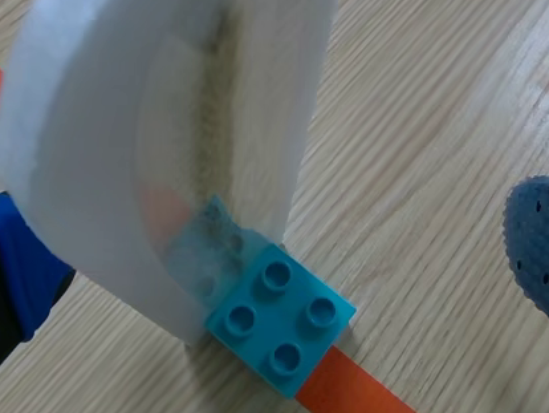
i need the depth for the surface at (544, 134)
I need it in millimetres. It's roughly 194 millimetres from the lens.
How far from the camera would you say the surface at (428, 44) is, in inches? It's about 8.1 inches away.
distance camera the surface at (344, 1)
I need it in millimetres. I'd say 213 millimetres.
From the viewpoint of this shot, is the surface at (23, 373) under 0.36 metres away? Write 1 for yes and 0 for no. 1
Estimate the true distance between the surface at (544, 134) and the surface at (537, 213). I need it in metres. About 0.110 metres.
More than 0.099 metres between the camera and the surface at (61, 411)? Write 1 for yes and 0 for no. 1
